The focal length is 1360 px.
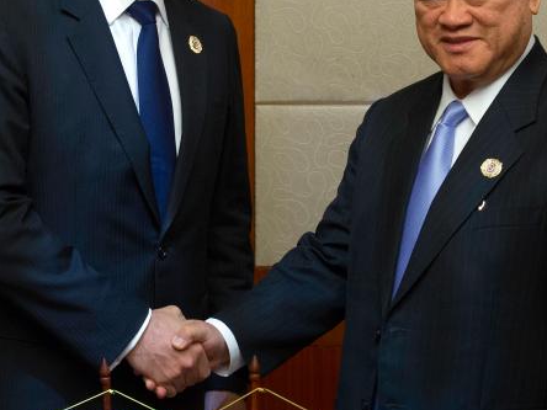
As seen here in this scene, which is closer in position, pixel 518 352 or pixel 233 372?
pixel 518 352

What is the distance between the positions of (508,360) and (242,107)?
0.79 meters

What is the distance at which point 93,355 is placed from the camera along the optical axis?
2.18 metres

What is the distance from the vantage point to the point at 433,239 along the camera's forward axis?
203 centimetres

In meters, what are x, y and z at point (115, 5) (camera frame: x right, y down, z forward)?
(-0.28, -0.35, 2.38)

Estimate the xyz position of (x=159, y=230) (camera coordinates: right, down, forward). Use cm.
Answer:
(-20, 4, 233)

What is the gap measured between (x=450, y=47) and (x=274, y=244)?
1688 millimetres

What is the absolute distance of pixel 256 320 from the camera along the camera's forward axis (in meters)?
2.37

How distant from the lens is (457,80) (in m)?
2.13

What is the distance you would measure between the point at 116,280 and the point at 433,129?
590 mm

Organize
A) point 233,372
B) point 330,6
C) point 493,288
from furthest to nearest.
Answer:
point 330,6
point 233,372
point 493,288

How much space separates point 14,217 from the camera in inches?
86.9

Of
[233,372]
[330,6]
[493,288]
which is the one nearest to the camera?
[493,288]

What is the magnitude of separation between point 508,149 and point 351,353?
42 cm

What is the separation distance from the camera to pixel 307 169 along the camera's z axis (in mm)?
3676

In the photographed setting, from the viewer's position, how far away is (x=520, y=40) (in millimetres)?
2086

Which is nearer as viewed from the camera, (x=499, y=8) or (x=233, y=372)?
(x=499, y=8)

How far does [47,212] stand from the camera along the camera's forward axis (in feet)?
7.54

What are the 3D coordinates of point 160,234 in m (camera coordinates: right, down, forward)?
(-0.19, 0.05, 2.33)

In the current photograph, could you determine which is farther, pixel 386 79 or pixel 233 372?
pixel 386 79

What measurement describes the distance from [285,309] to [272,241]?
1307 mm

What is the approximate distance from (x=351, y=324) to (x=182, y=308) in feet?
1.09

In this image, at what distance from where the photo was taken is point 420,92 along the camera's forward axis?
7.47 feet
